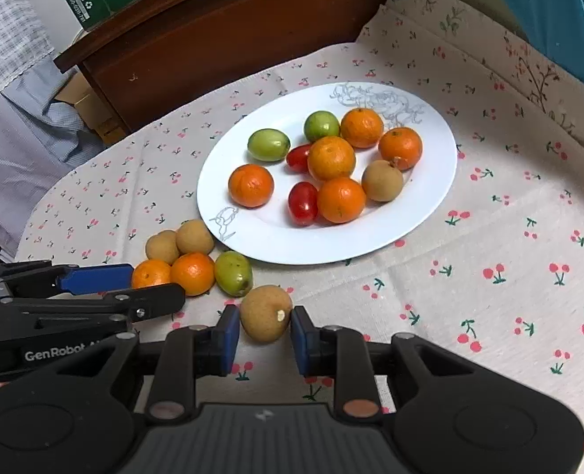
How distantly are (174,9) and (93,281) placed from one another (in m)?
0.35

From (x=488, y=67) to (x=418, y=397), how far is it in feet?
0.91

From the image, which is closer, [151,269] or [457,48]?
[151,269]

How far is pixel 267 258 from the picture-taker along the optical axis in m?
0.20

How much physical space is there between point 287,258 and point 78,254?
236mm

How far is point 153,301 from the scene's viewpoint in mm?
166

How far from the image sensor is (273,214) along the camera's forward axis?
0.766ft

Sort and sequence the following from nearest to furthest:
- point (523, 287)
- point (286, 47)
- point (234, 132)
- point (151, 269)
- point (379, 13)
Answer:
point (523, 287) < point (151, 269) < point (234, 132) < point (379, 13) < point (286, 47)

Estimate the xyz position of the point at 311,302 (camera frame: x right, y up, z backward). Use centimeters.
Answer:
(1.2, -3.8, -18.6)

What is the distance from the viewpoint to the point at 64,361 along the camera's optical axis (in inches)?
2.54

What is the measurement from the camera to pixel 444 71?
268 mm

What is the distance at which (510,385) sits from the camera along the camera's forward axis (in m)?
0.06

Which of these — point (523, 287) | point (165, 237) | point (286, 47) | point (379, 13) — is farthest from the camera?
point (286, 47)

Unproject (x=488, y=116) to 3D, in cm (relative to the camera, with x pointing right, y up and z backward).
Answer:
(16.8, 10.0, -22.9)

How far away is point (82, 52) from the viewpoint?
33.3 cm

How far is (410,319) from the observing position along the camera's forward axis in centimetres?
16.2

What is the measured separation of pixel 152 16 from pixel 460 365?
1.481 feet

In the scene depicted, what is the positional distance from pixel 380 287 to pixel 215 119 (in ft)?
0.90

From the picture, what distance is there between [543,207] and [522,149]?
59 mm

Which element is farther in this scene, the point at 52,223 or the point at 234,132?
the point at 52,223

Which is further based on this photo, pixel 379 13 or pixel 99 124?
pixel 99 124

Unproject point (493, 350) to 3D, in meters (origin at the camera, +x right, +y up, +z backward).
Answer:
(0.102, -0.056, -0.136)

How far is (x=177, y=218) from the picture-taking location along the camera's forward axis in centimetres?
27.1
